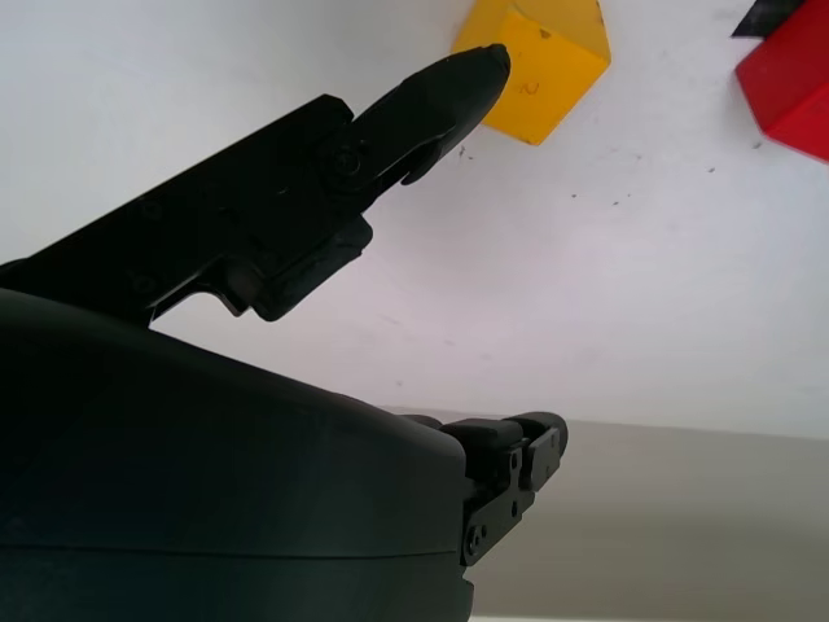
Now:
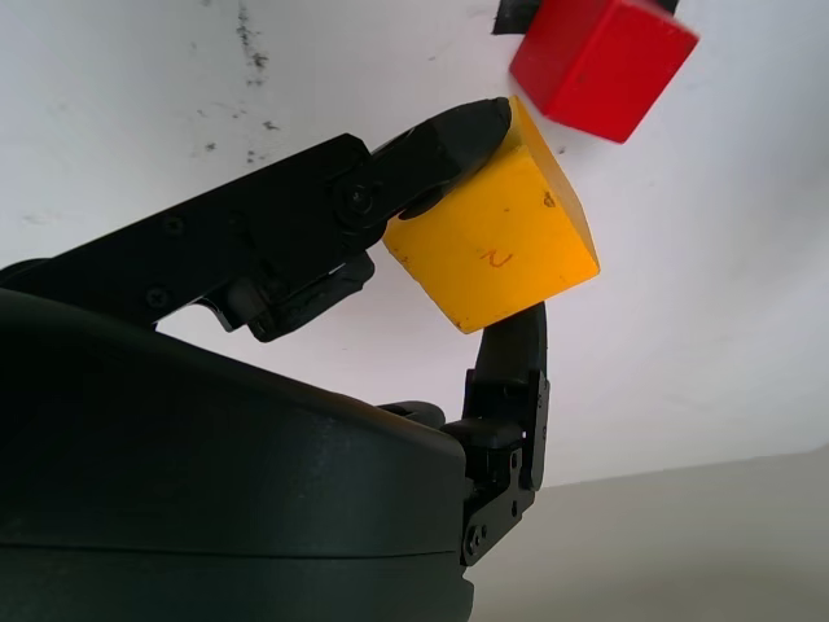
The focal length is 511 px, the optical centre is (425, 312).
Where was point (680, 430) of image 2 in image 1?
[771, 403]
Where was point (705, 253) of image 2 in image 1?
out of view
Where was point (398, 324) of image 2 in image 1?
[544, 265]
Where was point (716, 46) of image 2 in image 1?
out of view
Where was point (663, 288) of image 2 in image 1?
[808, 277]
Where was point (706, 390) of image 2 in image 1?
[813, 374]
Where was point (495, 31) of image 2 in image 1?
[737, 31]
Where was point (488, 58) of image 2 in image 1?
[720, 55]
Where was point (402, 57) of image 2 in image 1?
[637, 46]
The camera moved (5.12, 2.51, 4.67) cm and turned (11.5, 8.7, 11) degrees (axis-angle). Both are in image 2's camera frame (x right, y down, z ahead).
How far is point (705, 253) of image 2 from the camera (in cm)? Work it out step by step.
Same point in image 1: out of view, so can't triangulate
Estimated depth ≈ 38.3 cm
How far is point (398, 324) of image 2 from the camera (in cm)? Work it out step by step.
Same point in image 1: (544, 265)
Lens distortion: small
Corrected for the turn = (544, 265) rotated by (-11.5, -8.7, -11) degrees = (463, 353)
Disparity in x = 463 − 398 = 65 px
Pixels from centre = 463 − 425 = 38 px
Depth = (focal length × move right − pixels from centre × move ahead) ÷ disparity = (511 × 5.12 − 38 × 4.67) ÷ 65 = (2616.32 − 177.46) ÷ 65 = 2438.86 ÷ 65 = 37.5 cm
